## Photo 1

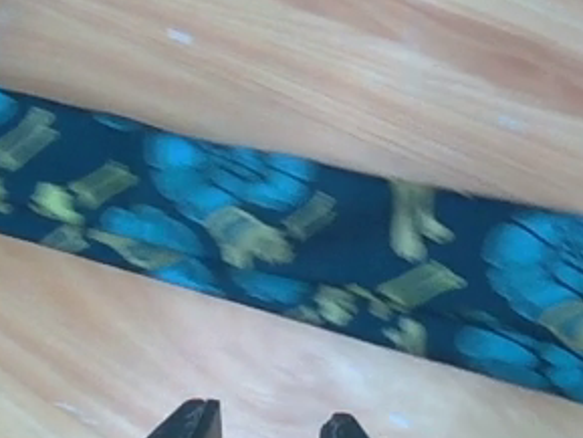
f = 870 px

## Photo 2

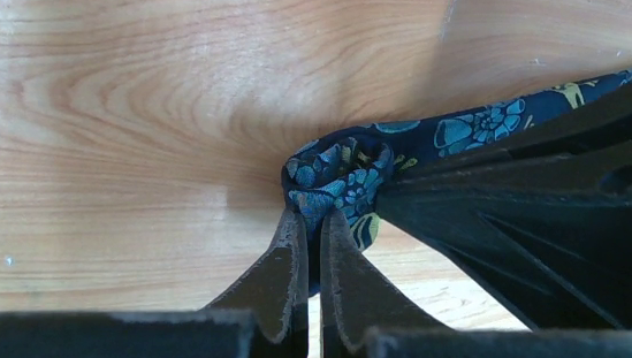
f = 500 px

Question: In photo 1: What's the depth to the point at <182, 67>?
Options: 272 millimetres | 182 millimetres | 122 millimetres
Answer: 272 millimetres

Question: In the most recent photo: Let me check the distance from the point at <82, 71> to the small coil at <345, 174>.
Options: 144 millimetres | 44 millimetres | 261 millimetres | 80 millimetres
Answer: 80 millimetres

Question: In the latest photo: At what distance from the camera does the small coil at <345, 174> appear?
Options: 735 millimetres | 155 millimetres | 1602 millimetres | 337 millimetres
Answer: 155 millimetres

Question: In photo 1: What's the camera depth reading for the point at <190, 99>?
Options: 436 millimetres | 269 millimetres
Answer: 269 millimetres

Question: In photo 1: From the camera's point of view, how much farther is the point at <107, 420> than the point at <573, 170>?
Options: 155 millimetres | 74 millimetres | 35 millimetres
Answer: 35 millimetres

